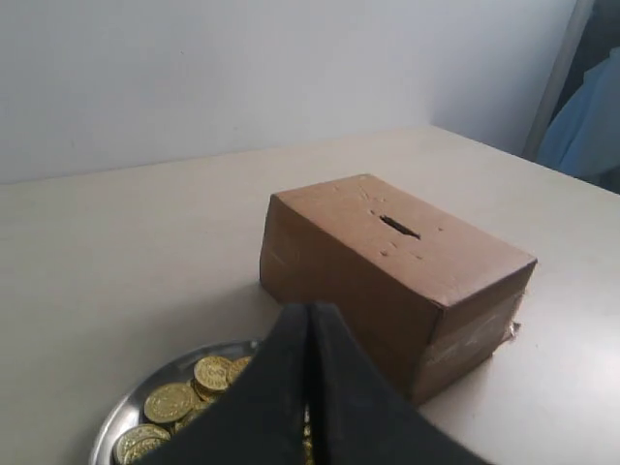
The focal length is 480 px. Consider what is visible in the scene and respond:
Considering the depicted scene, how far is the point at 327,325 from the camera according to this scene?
10.1 cm

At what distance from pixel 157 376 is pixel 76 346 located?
84 millimetres

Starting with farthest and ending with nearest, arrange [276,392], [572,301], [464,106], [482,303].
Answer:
[464,106] > [572,301] > [482,303] > [276,392]

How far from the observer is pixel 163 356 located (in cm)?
38.4

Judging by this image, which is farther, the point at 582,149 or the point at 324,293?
the point at 582,149

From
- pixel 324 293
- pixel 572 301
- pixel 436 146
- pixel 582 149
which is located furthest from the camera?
pixel 582 149

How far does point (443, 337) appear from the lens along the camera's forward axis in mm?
325

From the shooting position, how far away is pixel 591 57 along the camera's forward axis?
1.371m

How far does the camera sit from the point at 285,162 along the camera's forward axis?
0.800m

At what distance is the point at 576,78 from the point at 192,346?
1.430 meters

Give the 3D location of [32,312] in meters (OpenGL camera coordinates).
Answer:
(-0.235, -0.086, -0.410)

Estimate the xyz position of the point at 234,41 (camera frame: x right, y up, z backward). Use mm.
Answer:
(-110, 254, -716)

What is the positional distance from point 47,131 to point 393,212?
0.465 metres

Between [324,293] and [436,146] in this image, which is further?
[436,146]

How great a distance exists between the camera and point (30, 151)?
61.8 cm

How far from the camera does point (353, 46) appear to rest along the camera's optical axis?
2.810 feet

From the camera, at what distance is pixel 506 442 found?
349 millimetres

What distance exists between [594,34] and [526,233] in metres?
0.985

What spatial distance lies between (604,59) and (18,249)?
60.51 inches

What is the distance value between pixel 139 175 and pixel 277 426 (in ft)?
2.185

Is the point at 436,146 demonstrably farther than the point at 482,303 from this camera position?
Yes

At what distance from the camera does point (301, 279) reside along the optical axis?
0.418 m

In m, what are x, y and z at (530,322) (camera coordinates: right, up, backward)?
(0.221, -0.111, -0.479)
